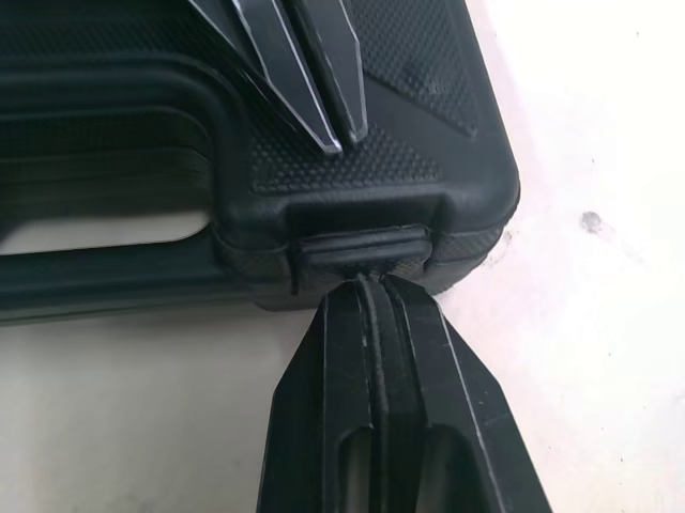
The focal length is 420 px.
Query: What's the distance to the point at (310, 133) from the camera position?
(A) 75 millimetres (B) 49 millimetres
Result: (A)
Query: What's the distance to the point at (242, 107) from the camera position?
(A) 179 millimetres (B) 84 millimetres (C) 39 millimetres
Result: (B)
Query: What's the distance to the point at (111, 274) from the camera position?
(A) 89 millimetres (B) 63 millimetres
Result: (A)
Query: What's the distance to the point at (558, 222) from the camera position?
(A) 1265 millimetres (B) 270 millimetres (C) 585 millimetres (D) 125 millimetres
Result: (D)
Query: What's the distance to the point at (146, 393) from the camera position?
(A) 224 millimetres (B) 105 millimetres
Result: (B)
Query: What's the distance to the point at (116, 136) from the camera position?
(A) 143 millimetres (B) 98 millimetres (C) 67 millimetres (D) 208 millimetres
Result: (B)
